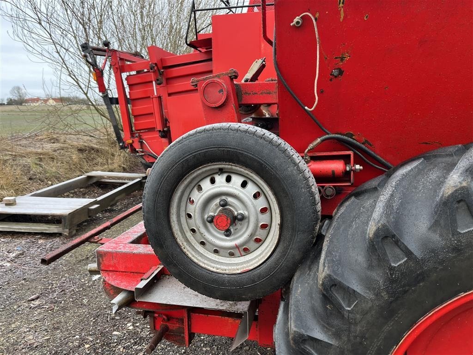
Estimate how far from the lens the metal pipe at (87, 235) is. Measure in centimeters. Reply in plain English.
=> Relative to the camera, the metal pipe at (87, 235) sits at a depth of 213.6 centimeters.
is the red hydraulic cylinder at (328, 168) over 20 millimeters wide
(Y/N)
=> Y
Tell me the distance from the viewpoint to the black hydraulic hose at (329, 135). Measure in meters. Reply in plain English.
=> From where the picture was taken, the black hydraulic hose at (329, 135) is about 1.312 meters away.
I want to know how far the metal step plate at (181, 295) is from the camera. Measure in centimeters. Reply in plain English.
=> The camera sees the metal step plate at (181, 295) at a depth of 141.7 centimeters.
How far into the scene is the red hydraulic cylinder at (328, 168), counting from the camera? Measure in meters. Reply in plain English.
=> The red hydraulic cylinder at (328, 168) has a depth from the camera of 1.296 meters.
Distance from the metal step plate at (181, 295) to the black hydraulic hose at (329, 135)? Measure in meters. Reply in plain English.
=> The distance of the black hydraulic hose at (329, 135) from the metal step plate at (181, 295) is about 0.699 meters.
